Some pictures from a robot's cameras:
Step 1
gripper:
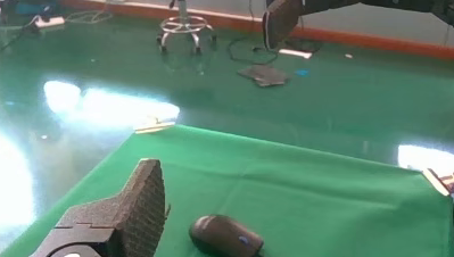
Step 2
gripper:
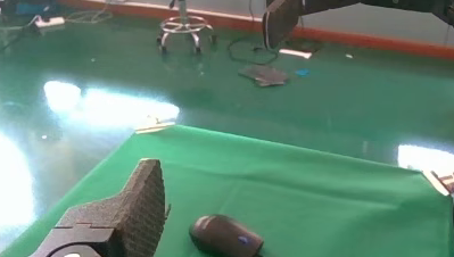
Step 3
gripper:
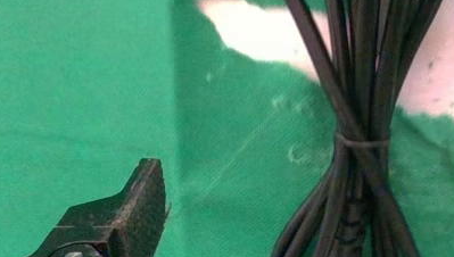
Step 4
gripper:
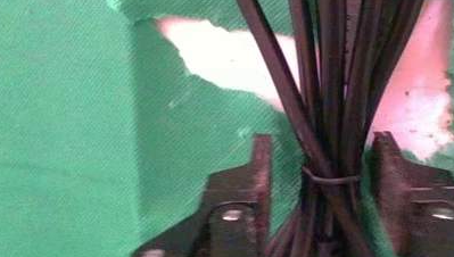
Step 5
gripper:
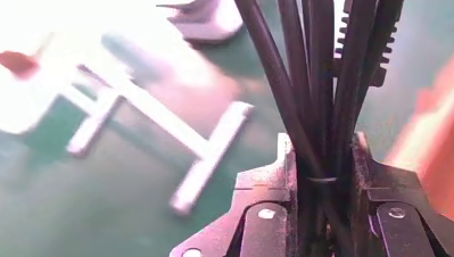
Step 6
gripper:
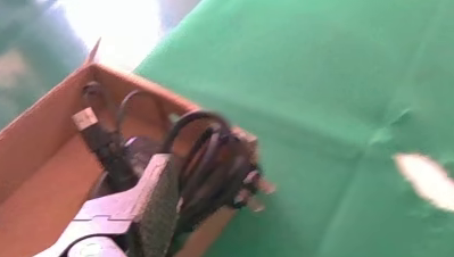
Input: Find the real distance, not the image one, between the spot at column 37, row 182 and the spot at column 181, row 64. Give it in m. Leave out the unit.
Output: 0.17
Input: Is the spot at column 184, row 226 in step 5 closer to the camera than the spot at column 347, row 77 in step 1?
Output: Yes
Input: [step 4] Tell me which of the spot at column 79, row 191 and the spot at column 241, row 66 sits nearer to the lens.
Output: spot at column 241, row 66
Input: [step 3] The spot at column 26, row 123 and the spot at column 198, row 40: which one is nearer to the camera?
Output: spot at column 198, row 40
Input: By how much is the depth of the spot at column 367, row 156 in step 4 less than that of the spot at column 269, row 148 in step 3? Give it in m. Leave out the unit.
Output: 0.03
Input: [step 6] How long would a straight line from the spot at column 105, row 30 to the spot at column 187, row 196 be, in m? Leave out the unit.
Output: 1.67
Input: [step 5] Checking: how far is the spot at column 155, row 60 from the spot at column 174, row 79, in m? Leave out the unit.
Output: 0.24
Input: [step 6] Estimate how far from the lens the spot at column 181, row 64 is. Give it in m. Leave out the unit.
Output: 0.51
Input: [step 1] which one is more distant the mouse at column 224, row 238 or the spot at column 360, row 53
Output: spot at column 360, row 53
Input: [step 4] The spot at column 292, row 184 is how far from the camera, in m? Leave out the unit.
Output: 0.18
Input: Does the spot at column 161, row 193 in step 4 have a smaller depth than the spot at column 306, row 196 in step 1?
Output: Yes
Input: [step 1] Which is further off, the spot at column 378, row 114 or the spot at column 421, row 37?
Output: spot at column 421, row 37
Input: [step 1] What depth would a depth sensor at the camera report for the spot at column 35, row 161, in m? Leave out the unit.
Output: 2.38
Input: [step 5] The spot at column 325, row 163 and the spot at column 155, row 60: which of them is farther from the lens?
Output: spot at column 155, row 60
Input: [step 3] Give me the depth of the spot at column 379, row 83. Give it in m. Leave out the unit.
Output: 0.16
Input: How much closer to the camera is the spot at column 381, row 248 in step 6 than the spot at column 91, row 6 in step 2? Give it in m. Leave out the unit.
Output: 3.83
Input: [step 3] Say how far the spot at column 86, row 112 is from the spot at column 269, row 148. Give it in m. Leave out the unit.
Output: 0.09
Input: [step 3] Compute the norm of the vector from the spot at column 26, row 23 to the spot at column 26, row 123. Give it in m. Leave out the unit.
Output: 0.05
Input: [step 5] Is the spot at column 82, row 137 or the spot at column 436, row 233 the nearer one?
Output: spot at column 436, row 233
